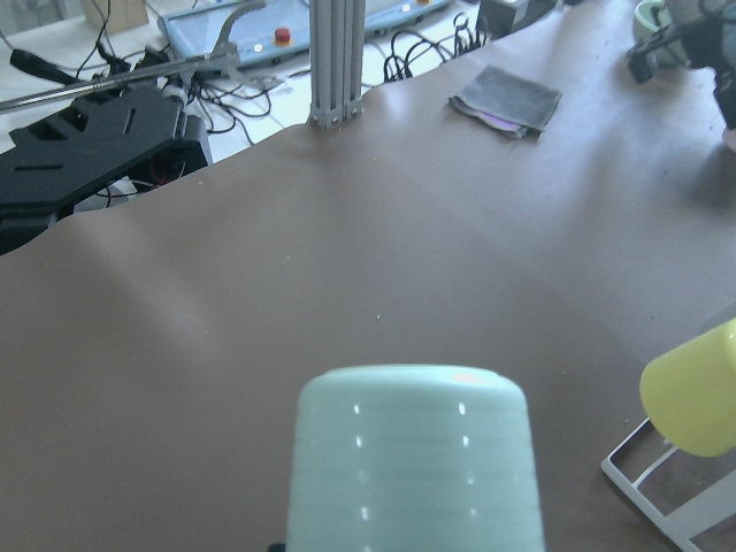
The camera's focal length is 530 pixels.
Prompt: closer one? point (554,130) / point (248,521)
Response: Point (248,521).

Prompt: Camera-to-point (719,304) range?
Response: About 21.9 inches.

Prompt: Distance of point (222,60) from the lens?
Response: About 34.6 inches.

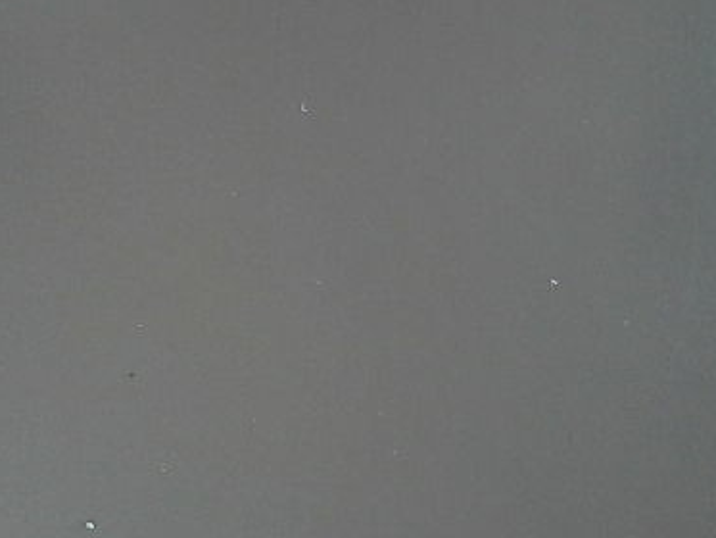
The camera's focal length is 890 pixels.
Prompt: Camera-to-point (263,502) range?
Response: About 13.7 inches.

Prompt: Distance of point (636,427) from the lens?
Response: About 13.7 inches.

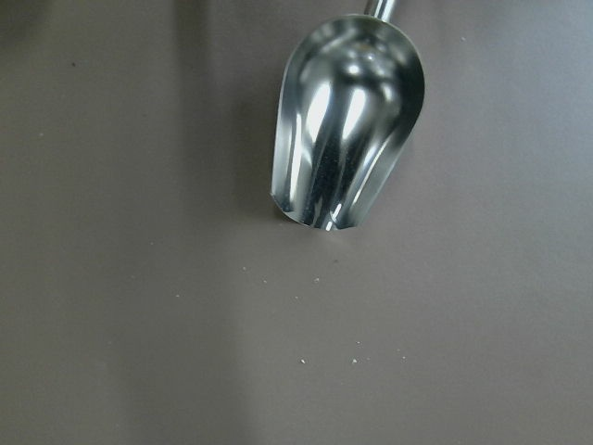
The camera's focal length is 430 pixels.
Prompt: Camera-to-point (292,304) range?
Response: About 12.9 inches.

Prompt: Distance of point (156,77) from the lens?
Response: About 12.8 inches.

